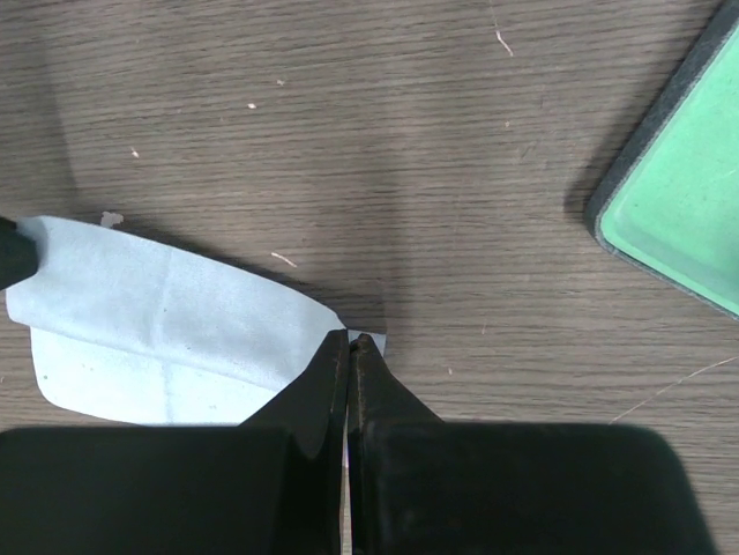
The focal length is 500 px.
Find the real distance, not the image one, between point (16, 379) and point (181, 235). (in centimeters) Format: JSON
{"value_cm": 10.6}

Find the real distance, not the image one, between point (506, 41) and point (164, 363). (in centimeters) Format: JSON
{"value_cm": 15.9}

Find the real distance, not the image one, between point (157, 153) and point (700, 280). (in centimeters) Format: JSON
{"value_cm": 17.2}

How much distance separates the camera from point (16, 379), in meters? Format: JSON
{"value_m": 0.205}

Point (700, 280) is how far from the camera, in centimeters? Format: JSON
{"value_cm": 14.3}

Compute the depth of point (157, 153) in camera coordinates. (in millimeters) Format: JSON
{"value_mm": 165}

